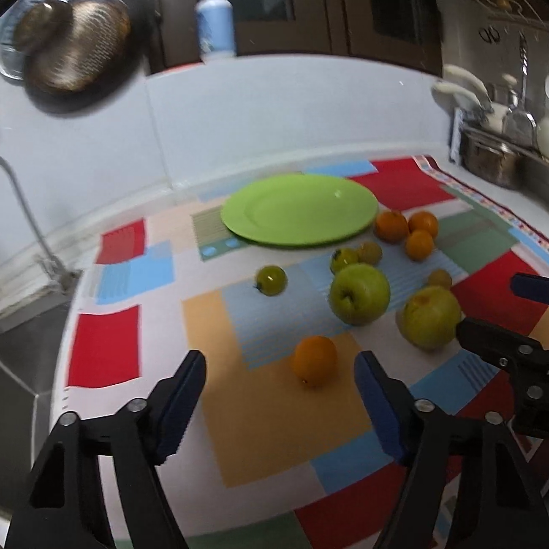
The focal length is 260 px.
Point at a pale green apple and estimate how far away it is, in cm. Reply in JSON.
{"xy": [359, 298], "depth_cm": 18.3}
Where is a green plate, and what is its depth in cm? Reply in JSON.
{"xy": [291, 208], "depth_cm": 36.1}
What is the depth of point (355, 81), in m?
0.373
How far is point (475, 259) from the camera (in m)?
0.253
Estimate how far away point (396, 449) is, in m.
0.061
